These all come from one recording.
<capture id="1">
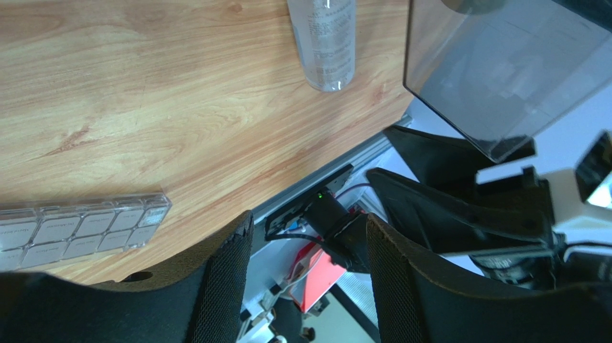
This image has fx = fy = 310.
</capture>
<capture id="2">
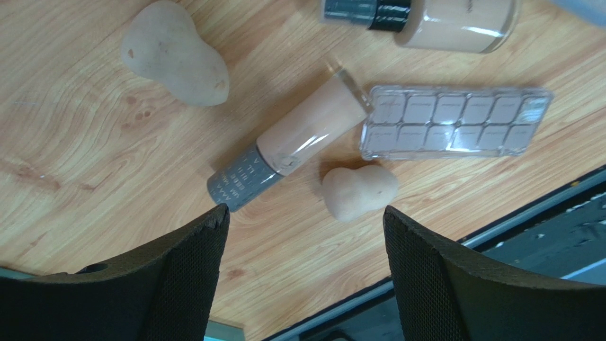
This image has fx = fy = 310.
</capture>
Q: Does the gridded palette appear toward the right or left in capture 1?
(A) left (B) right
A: A
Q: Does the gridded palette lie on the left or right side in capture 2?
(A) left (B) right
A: B
